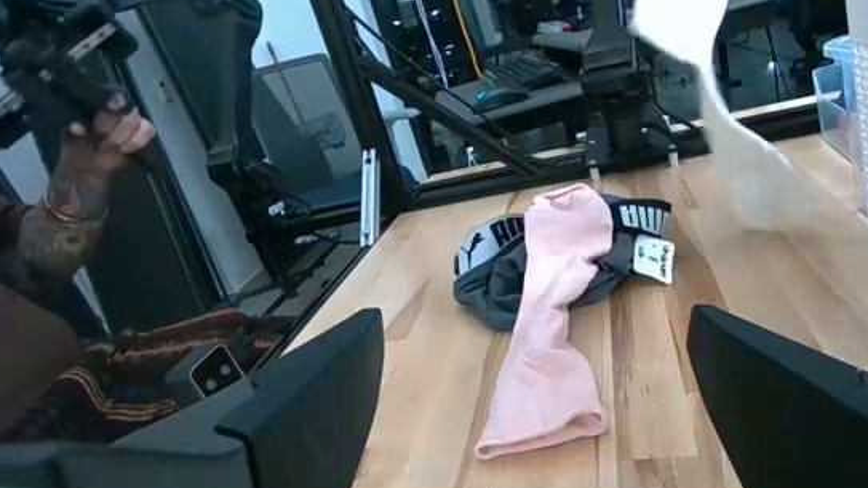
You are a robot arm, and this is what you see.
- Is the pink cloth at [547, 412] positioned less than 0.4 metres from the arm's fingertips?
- yes
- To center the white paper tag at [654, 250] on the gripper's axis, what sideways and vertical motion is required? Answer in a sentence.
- The alignment correction needed for the white paper tag at [654, 250] in the gripper's frame is 0.131 metres right and 0.114 metres down.
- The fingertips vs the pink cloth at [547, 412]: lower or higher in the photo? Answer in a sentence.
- In the photo, the fingertips appear higher than the pink cloth at [547, 412].
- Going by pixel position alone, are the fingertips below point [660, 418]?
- No.
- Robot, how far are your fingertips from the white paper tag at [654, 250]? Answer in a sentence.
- The gap between the jaw tips and the white paper tag at [654, 250] is about 0.372 metres.
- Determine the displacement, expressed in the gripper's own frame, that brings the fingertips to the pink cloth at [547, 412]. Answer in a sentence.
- The TCP reaches the pink cloth at [547, 412] after a tool-frame translation of 0.024 metres right, 0.161 metres down and 0.173 metres forward.
